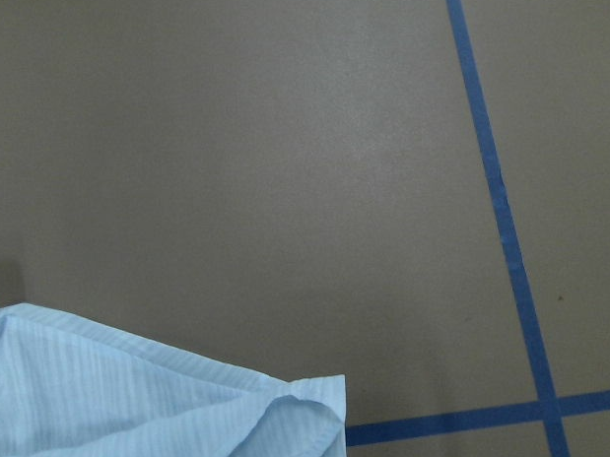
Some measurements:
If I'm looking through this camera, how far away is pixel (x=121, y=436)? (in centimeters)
23.8
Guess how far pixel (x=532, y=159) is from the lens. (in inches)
11.1
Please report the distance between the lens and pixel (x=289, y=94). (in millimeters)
295
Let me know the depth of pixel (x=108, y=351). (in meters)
0.252
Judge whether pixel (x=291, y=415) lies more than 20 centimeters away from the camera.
yes
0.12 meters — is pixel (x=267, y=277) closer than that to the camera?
no
